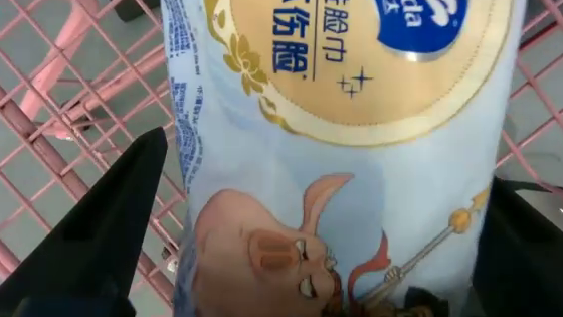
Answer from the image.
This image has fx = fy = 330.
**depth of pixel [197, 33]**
Approximately 6.8 cm

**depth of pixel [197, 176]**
Approximately 7.4 cm

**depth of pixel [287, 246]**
Approximately 6.7 cm

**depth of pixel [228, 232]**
Approximately 7.0 cm

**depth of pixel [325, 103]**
Approximately 6.3 cm

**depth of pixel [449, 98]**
Approximately 6.3 cm

